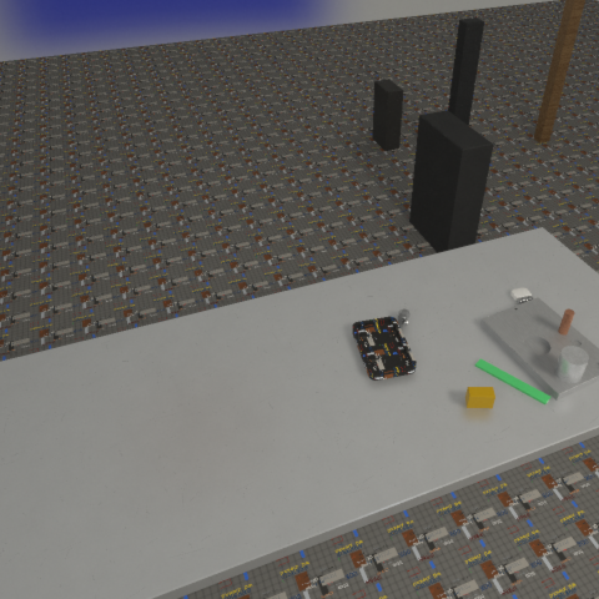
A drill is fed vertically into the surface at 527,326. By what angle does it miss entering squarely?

0°.

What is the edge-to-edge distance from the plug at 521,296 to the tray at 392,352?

10.4 inches.

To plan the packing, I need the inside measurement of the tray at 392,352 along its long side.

4.8 inches.

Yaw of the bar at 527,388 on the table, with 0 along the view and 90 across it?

44°.

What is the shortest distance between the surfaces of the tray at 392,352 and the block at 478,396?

4.0 inches.

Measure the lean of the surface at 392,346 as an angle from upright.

90°.

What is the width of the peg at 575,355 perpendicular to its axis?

1.8 inches.

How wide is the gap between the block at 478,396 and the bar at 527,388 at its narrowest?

1.9 inches.

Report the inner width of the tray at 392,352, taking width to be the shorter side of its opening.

2.8 inches.

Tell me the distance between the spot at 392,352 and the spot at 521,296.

12.6 inches.

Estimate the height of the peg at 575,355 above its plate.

1.8 inches.

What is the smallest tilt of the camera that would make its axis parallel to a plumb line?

49°.

